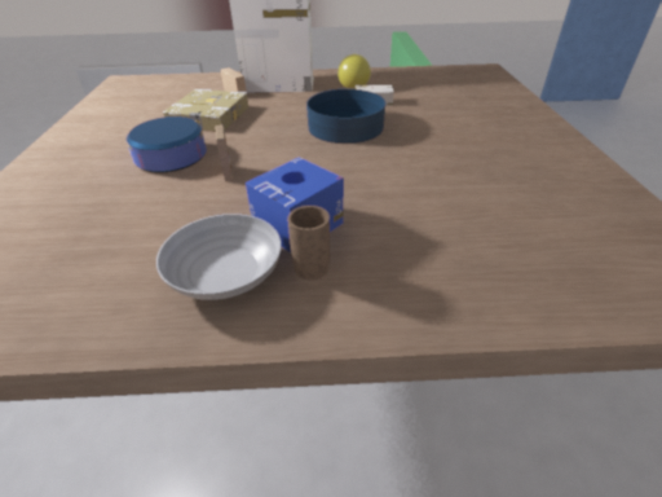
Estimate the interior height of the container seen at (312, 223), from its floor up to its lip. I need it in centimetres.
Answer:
4.9 cm
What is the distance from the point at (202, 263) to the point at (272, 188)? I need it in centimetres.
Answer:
8.6 cm
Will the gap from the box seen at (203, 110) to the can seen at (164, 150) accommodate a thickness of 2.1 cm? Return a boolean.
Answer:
true
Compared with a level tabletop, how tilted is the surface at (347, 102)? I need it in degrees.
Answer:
89°
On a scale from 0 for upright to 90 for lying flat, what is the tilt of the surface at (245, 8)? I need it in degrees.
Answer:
0°
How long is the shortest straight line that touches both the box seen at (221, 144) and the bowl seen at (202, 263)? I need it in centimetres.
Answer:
10.1 cm
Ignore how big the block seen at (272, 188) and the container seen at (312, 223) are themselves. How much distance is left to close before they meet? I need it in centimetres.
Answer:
0.7 cm
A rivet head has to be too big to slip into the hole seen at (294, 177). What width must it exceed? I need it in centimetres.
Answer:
2.3 cm
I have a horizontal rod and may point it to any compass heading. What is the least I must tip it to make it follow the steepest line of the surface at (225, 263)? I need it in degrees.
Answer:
0°
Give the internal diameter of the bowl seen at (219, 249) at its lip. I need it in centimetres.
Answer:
9.3 cm
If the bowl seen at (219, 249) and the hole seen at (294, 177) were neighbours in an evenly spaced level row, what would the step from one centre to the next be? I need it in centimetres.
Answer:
8.8 cm
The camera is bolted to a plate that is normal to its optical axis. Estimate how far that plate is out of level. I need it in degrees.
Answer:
50°
